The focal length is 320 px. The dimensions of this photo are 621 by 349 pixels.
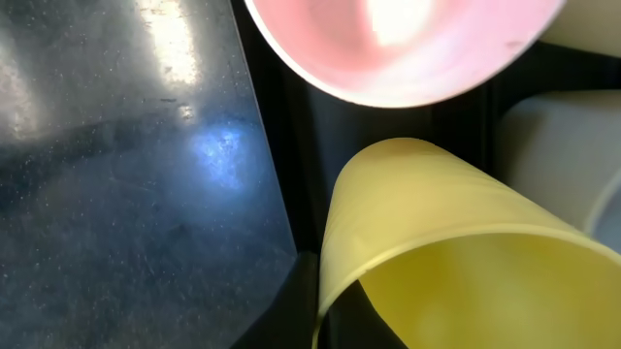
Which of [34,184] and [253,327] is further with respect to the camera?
[34,184]

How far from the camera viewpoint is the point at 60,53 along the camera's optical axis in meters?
0.152

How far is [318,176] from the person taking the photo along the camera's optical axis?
6.66 inches

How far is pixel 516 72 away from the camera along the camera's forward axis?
0.459ft

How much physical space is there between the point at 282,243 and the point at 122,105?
0.117 m

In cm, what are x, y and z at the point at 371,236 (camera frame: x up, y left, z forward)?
(-1.4, -1.5, 7.2)

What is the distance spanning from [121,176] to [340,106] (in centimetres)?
12.8

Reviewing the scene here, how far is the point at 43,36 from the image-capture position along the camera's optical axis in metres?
0.149

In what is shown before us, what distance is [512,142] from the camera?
0.132 metres

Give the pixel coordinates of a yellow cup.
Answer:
(437, 223)

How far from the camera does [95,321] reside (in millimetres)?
217

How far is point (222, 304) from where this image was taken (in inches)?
8.30

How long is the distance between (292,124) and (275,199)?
47mm

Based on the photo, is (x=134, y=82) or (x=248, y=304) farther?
(x=248, y=304)

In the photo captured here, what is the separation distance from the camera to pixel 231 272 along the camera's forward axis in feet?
0.659

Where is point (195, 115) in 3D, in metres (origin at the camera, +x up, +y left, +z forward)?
(0.031, 0.057, 0.165)

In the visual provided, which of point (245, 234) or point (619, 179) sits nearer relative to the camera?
point (619, 179)

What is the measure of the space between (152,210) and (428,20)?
0.575 ft

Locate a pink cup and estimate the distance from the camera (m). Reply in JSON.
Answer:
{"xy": [408, 48], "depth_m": 0.138}
